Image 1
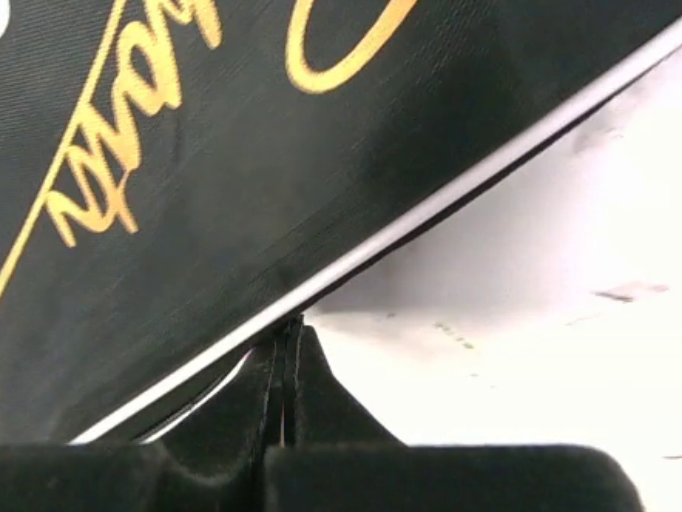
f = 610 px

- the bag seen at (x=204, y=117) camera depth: 13.5cm
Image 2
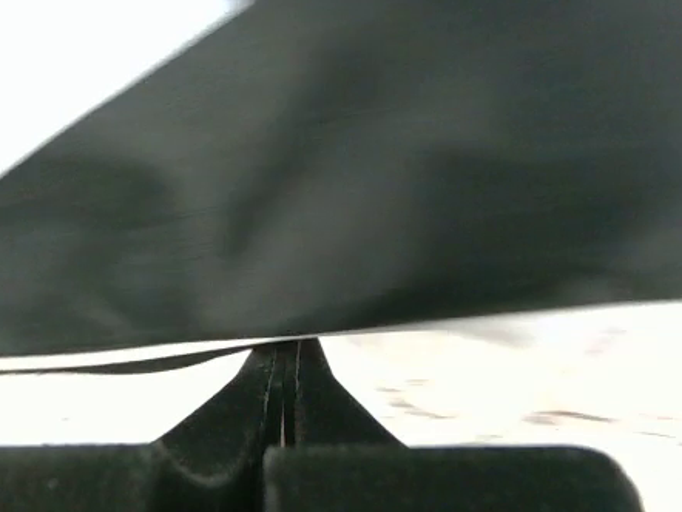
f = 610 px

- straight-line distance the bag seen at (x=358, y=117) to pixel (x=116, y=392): 13.1cm
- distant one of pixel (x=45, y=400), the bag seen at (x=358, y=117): Pixel (x=45, y=400)
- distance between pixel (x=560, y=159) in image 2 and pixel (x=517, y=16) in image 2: 3.1cm
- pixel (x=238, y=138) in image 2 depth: 13.8cm
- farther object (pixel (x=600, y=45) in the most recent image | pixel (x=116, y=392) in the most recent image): Pixel (x=116, y=392) in the most recent image
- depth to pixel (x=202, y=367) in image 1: 16.3cm
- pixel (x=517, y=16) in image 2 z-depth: 11.7cm
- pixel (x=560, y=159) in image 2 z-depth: 12.9cm
